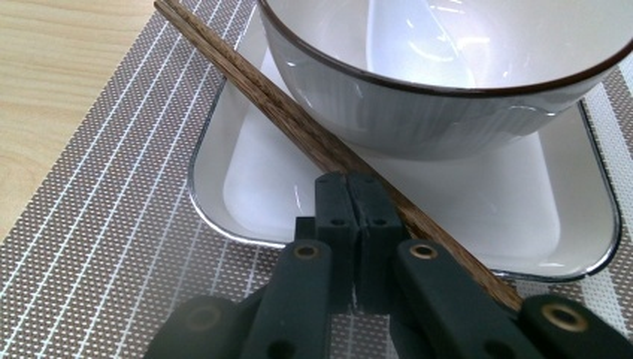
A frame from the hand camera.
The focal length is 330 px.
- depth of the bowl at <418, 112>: 78 mm.
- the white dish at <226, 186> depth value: 135 mm.
